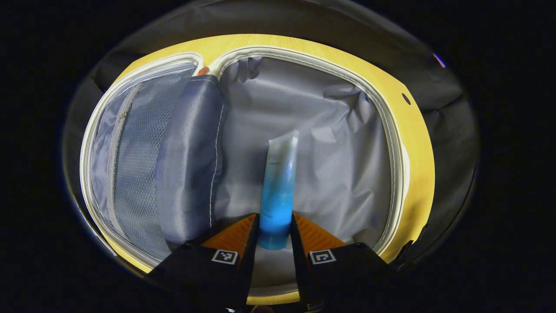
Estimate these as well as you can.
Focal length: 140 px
* **camera-to-point at [211, 181] distance:** 4 inches.
* **the point at [269, 249] camera depth:** 4 inches.
* **depth to the point at [234, 88]:** 6 inches.
* **front-most of the point at [314, 143], the point at [268, 200]:** The point at [268, 200].
* **the point at [360, 70] depth value:** 9 inches.
* **the point at [299, 99] camera depth:** 7 inches.
